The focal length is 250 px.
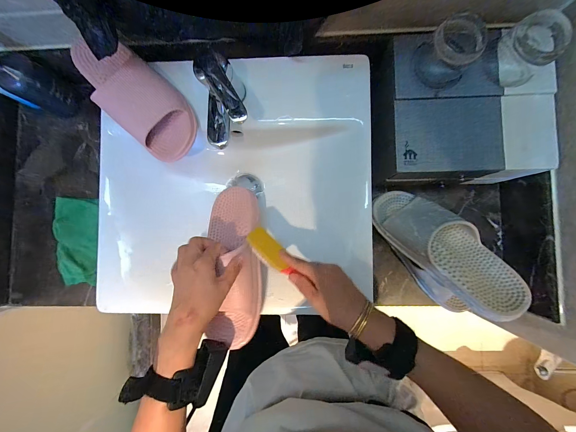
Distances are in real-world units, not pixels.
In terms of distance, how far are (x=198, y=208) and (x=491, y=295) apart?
1.759ft

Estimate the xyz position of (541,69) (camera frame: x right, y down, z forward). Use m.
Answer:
(0.401, -0.232, 0.402)

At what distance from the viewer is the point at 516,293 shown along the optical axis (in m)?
0.39

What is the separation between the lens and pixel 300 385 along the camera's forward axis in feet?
1.11

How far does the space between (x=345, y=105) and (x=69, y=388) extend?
4.086 ft

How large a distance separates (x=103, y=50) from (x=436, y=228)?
52.9 centimetres

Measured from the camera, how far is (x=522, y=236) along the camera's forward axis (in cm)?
48.5

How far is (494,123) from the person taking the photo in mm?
415

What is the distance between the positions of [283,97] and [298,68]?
2.22 inches

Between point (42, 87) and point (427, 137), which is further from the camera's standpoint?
point (42, 87)

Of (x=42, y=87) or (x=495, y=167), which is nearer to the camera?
(x=495, y=167)

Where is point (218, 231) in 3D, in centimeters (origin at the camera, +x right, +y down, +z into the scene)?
(-12.1, 2.6, 44.3)

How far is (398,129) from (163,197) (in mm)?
444

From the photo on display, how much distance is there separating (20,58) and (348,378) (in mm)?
789

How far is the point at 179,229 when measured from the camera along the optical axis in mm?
504

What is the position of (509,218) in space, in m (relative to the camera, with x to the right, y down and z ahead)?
(0.448, 0.005, 0.514)

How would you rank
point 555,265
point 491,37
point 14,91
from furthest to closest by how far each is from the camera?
point 14,91 → point 555,265 → point 491,37

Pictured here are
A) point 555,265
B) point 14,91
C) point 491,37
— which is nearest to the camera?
point 491,37

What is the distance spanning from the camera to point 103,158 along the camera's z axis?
17.63 inches

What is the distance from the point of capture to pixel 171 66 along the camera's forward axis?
47.5 cm

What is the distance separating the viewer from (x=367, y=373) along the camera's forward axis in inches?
13.32

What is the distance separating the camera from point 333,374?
346 millimetres
